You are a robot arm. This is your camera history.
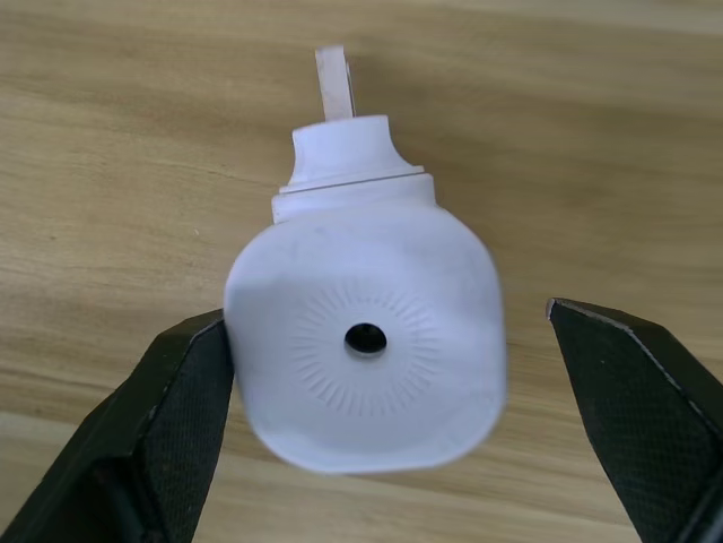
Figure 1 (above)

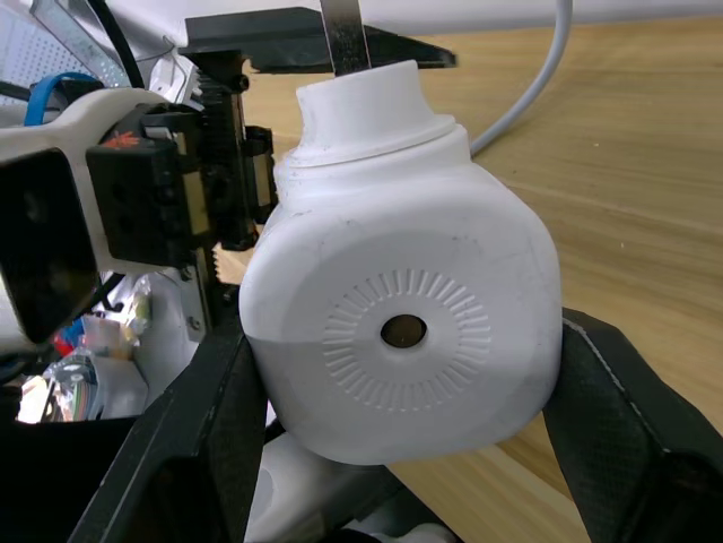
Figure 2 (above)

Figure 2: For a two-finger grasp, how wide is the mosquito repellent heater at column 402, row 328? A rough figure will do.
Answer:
around 0.05 m
